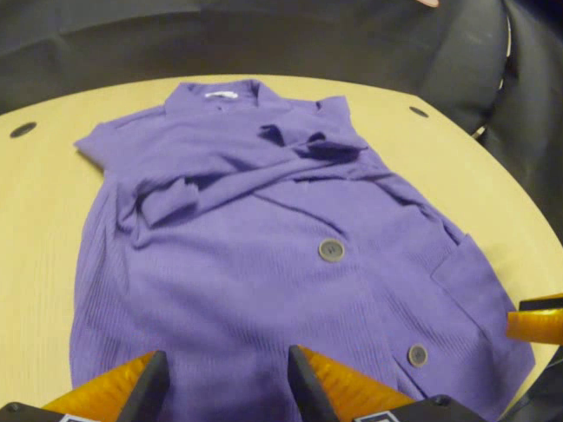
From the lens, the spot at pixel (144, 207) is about 20.7 cm away.
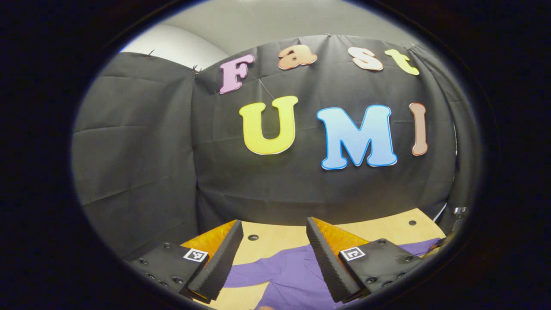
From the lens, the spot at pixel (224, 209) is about 87.6 cm away.
